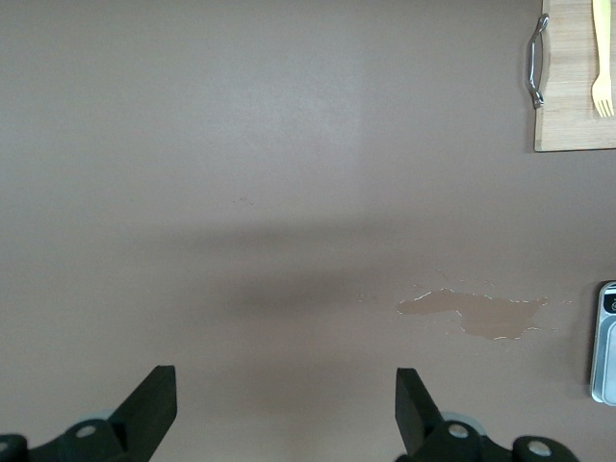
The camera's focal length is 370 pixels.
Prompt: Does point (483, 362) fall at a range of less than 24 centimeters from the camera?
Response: no

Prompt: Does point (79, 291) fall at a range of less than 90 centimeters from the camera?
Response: yes

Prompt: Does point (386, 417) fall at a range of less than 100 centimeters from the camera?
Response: yes

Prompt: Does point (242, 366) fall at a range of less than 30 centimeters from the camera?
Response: no

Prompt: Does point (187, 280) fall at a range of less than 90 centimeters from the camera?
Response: yes

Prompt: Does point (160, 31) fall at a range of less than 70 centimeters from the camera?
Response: yes

